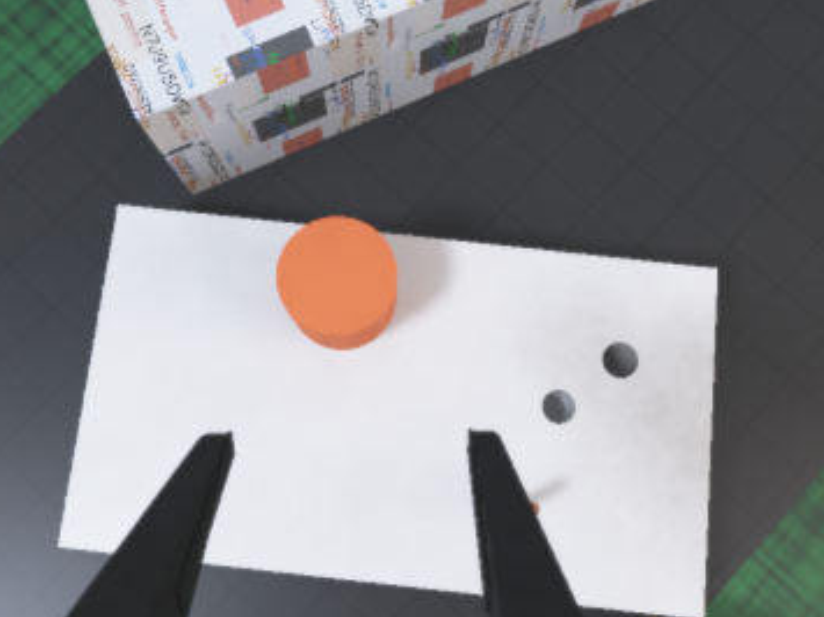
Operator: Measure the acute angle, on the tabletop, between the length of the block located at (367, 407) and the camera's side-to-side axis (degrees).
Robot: 6
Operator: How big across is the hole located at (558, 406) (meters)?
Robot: 0.011
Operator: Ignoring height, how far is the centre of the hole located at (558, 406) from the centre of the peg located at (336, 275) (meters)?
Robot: 0.075
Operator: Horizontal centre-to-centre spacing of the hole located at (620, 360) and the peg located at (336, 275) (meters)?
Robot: 0.088
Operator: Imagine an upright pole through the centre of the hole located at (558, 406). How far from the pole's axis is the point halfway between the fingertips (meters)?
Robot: 0.059
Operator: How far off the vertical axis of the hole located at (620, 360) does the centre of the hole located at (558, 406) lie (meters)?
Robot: 0.024
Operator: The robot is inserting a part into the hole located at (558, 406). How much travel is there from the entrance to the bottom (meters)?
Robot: 0.016
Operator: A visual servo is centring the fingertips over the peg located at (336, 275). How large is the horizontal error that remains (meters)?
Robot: 0.048
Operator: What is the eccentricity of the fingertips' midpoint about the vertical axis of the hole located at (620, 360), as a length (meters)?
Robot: 0.082
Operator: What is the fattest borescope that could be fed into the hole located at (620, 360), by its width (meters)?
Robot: 0.011
